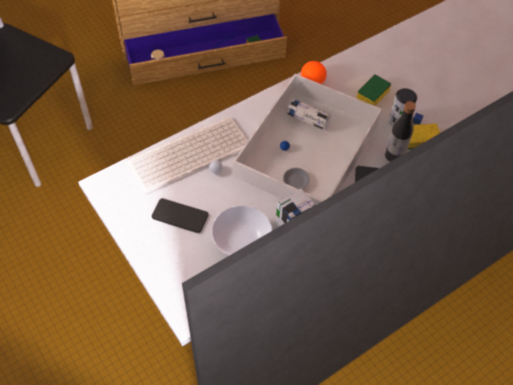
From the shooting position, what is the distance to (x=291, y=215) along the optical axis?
1.776m

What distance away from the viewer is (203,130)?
6.809 ft

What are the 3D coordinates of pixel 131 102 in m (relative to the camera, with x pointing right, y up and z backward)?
(-0.613, 0.443, -3.291)

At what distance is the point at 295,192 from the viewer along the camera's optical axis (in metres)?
1.818

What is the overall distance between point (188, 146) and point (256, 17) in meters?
1.644

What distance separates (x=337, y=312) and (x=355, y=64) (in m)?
0.851

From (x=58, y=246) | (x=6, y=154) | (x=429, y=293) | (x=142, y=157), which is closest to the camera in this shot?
(x=142, y=157)

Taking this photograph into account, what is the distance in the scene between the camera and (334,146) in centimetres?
206.9

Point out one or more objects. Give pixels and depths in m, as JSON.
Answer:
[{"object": "bowl", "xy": [296, 178], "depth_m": 1.993}, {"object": "sponge", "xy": [373, 90], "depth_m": 2.155}]

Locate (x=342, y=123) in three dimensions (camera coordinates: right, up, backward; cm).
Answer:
(27.3, 21.7, -211.9)

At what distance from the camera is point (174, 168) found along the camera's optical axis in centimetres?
199.1

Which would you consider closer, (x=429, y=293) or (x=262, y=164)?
(x=262, y=164)

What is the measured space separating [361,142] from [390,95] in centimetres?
29.9

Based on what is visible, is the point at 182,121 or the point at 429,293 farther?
the point at 182,121

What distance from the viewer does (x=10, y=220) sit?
2.901m

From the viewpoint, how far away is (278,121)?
6.954 ft

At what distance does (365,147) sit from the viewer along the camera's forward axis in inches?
81.62

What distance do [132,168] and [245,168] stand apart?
0.343m
